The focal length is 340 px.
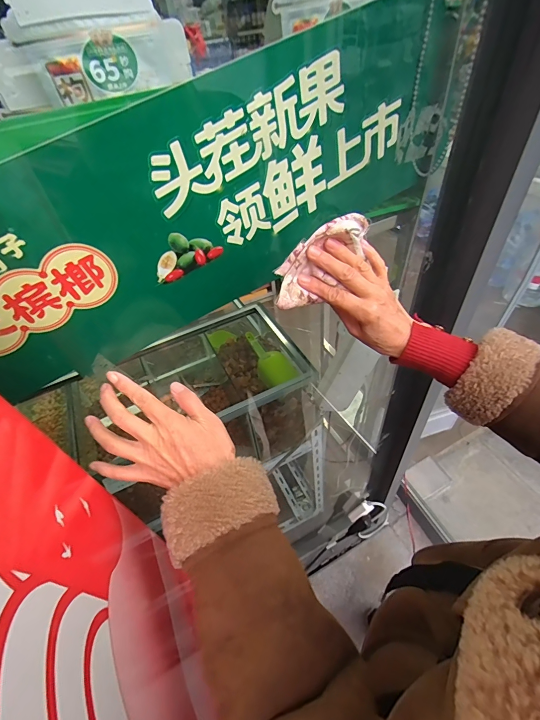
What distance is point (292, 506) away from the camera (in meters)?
1.221

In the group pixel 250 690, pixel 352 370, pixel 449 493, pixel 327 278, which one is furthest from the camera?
pixel 449 493

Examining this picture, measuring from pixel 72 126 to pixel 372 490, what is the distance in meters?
1.133

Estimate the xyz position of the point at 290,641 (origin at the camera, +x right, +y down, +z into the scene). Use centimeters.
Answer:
(1.5, 21.2, 25.2)

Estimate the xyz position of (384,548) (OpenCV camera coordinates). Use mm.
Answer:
(404, 663, 1180)

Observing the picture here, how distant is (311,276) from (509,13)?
328mm

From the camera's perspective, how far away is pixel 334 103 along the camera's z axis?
41.6 cm

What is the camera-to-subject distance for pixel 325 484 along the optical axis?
132.8 centimetres

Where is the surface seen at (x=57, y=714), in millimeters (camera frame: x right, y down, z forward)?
(-97, 163, 154)

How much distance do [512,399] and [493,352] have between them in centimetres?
5.3

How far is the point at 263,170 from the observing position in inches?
16.98

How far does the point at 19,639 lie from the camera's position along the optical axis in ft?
0.502

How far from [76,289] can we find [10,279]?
65 mm

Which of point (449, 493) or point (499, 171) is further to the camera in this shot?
point (449, 493)

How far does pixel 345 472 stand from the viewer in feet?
4.438

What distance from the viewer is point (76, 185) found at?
557mm

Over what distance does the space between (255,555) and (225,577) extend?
0.095ft

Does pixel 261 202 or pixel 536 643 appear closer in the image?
pixel 536 643

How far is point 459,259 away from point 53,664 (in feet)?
1.967

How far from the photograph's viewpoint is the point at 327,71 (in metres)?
0.390

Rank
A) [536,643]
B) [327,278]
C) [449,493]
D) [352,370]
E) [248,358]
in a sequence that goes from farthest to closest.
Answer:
[449,493] → [248,358] → [352,370] → [327,278] → [536,643]

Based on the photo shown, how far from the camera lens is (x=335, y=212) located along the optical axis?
2.208ft

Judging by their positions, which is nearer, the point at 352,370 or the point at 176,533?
the point at 176,533
